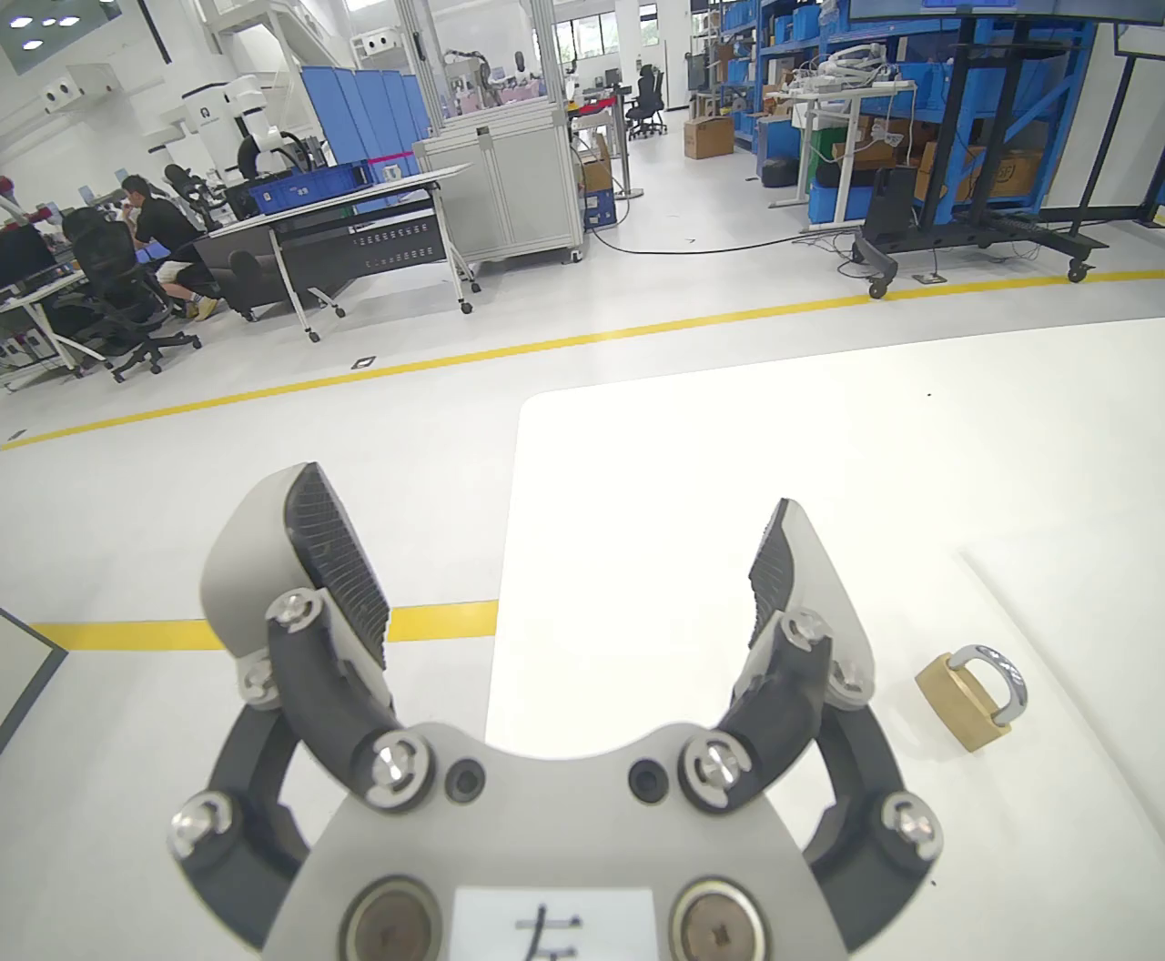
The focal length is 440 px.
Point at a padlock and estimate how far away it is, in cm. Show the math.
Position in the image: (970, 696)
Opposite edges: (949, 653), (1007, 733)
Apparent size = √((1007 − 949)² + (733 − 653)²) = 99 px
Physical size ≈ 4.4 cm
Distance = focal length × physical size ÷ apparent size = 440 × 4.4 ÷ 99 = 19.6 cm
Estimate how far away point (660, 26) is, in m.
4.988
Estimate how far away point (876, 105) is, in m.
2.275
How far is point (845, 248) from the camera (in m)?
2.354
